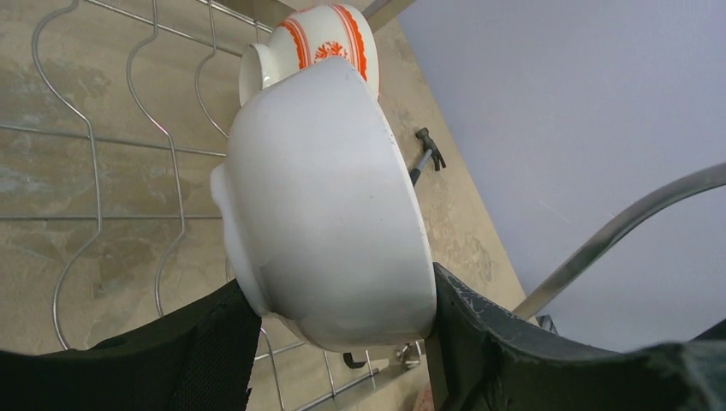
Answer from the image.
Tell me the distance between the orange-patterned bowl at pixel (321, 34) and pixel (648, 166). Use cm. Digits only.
54.8
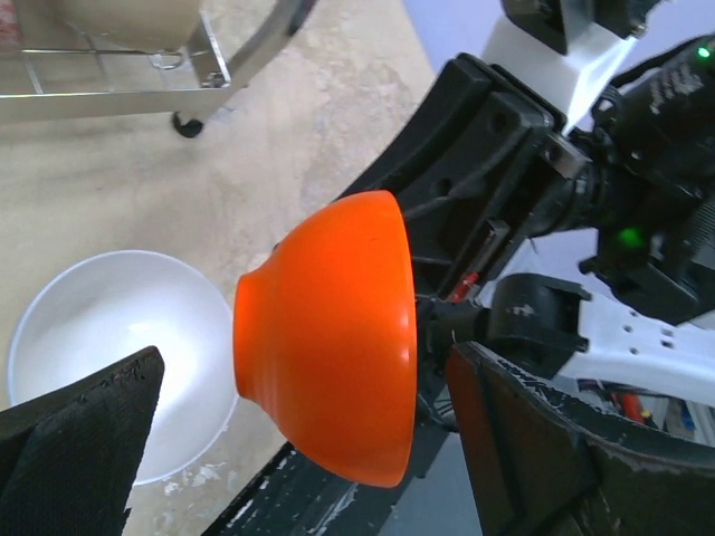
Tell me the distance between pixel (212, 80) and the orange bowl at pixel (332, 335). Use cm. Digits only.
22.4
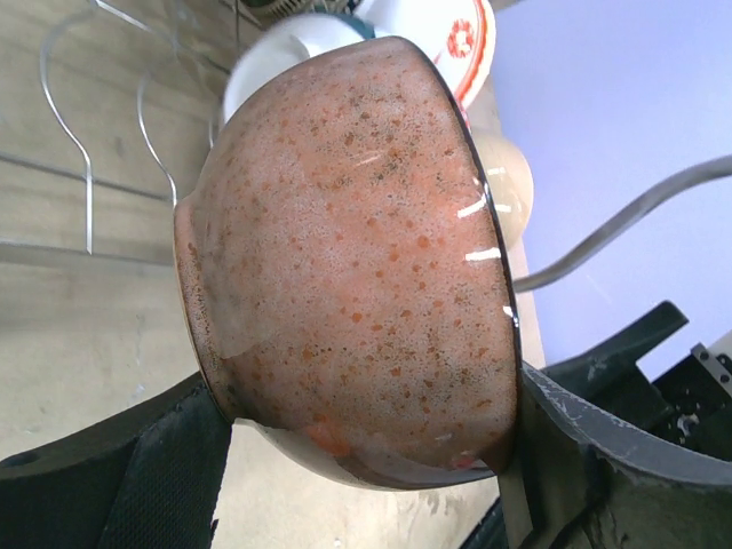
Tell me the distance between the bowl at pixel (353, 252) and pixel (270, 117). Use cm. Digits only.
3.7
